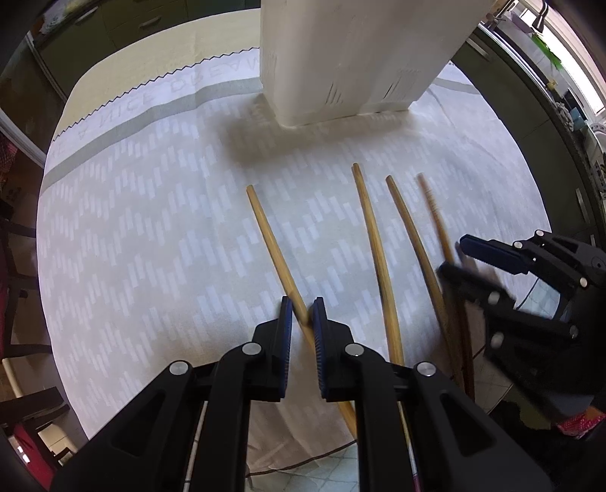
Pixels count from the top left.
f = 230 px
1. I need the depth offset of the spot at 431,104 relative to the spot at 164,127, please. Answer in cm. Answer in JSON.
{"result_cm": 4.9}
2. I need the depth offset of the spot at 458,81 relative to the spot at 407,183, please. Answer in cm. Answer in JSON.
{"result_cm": 6.6}
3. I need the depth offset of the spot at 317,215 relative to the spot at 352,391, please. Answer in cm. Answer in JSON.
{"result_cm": 7.7}
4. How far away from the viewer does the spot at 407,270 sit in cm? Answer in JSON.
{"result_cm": 14.5}
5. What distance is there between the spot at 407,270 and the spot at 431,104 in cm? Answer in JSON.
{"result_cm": 19.2}
